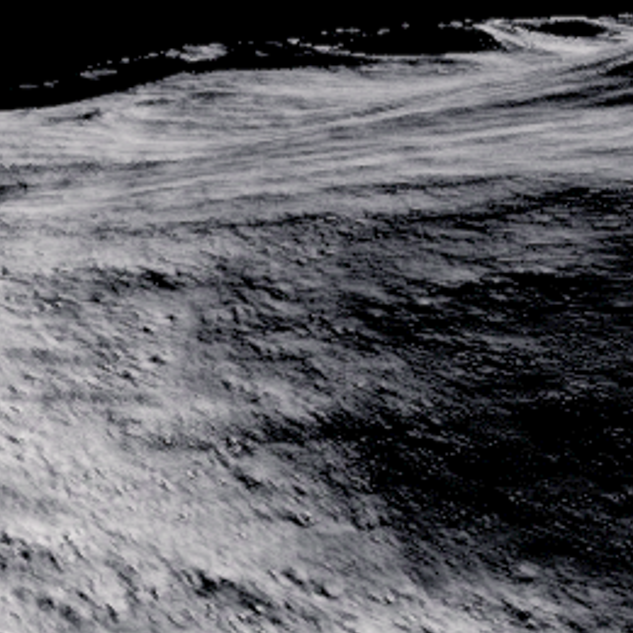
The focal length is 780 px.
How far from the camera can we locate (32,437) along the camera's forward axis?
1685 inches

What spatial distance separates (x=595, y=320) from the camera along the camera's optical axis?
5334 centimetres

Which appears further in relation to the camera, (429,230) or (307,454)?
(429,230)

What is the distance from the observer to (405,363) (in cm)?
5182

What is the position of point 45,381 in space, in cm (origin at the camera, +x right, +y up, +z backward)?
(-1777, -427, -4979)

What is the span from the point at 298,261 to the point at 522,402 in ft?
101

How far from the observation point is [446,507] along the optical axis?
3893 centimetres

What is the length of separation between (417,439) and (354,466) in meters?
4.24

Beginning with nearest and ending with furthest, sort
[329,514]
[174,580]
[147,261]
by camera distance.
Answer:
[174,580], [329,514], [147,261]

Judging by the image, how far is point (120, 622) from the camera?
30.6 meters

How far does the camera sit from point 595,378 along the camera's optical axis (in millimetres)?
46938

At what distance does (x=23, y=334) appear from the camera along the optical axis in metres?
56.8

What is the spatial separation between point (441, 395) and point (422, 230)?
103 ft

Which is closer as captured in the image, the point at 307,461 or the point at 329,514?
the point at 329,514

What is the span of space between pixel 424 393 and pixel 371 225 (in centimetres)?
3444

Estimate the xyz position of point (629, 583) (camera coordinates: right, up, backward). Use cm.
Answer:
(1268, -1094, -3267)

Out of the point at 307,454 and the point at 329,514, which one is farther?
the point at 307,454

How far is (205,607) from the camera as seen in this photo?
32099 millimetres

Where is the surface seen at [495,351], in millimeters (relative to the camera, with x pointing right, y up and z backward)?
(11569, -2381, -51801)

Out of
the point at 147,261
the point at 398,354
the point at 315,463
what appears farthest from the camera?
the point at 147,261

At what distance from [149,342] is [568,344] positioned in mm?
28929

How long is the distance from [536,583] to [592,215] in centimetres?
4622

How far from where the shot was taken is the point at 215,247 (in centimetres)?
7801
